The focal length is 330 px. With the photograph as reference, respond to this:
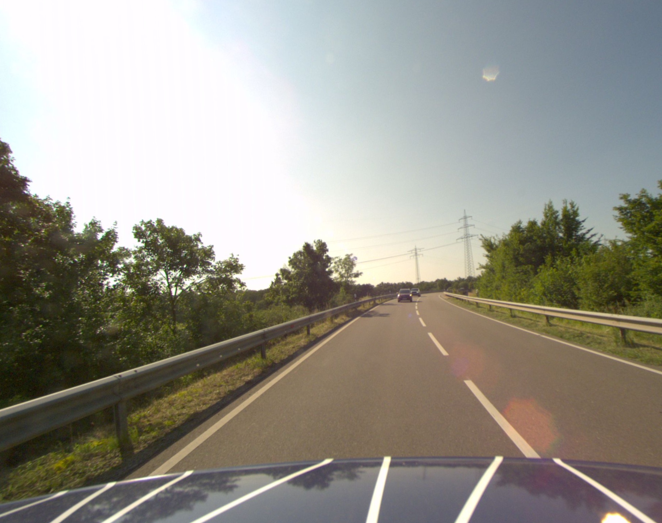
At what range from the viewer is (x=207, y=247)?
13.0 meters

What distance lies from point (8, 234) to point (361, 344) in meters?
7.69

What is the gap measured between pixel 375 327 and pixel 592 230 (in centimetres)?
1620

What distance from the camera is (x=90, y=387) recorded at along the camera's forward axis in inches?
234

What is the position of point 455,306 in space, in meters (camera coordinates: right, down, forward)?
(10.55, 3.74, 26.05)

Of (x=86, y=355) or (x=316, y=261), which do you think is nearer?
(x=86, y=355)

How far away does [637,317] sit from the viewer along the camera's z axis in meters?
8.99

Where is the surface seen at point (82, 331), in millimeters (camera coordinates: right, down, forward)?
(-4002, 1198, 6192)

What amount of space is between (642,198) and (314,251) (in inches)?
722

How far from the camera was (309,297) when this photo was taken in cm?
2286

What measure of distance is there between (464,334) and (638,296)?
638 centimetres

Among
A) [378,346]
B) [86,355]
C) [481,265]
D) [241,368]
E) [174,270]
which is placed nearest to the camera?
[86,355]

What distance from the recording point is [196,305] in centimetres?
1135

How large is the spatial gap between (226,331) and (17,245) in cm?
524

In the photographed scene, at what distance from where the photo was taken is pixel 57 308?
6434 mm

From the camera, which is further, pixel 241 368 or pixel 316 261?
pixel 316 261

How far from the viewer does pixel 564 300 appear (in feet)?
45.2

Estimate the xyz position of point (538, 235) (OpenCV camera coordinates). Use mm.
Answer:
(13604, -1781, 19762)

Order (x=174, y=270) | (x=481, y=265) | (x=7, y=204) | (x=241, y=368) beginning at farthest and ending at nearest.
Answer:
(x=481, y=265), (x=174, y=270), (x=241, y=368), (x=7, y=204)

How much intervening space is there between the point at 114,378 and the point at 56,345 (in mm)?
1232

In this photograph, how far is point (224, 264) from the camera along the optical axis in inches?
525

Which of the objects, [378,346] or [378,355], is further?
[378,346]

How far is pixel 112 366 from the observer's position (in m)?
6.27
